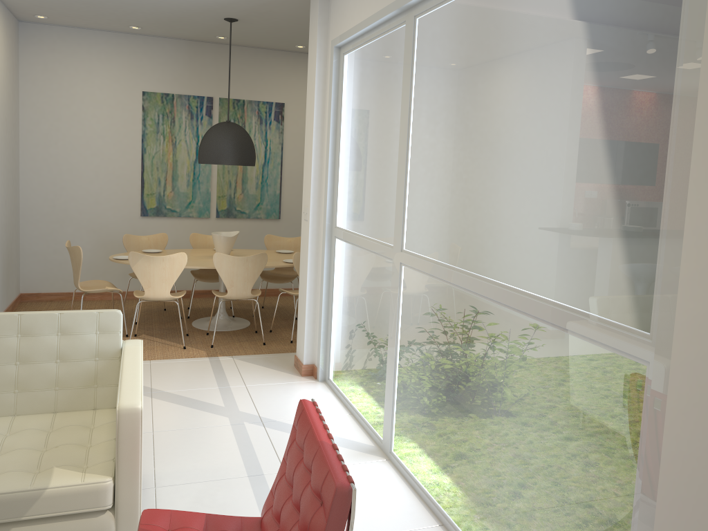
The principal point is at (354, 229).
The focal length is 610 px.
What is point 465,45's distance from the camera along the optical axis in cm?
290

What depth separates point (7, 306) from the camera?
6490 millimetres

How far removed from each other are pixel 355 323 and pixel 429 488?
1376 mm

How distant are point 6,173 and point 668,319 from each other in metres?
6.49

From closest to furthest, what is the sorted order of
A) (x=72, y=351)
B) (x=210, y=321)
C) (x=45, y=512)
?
1. (x=45, y=512)
2. (x=72, y=351)
3. (x=210, y=321)

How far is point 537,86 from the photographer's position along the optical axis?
2366 millimetres

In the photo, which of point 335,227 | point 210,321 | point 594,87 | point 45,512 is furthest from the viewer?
point 210,321

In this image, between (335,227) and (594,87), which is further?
(335,227)

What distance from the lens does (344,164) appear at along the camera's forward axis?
4611mm

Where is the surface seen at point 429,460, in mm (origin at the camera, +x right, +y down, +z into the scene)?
(393, 1208, 3204)

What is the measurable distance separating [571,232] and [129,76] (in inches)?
253

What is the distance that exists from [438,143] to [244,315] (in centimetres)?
445

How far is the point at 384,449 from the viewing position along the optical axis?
3750mm

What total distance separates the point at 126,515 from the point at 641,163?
235 cm

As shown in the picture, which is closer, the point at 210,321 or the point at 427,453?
the point at 427,453

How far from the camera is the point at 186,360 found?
5320 millimetres

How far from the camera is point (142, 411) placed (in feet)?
8.12

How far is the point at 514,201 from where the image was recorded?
250 cm

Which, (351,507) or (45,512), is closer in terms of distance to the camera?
(351,507)

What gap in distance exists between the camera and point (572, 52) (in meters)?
2.18

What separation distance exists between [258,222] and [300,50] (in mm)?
2263

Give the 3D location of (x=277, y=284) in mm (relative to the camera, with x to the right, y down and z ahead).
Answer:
(-1016, 733, 8138)

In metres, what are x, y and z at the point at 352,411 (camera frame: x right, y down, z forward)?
(-0.01, 1.28, 4.32)
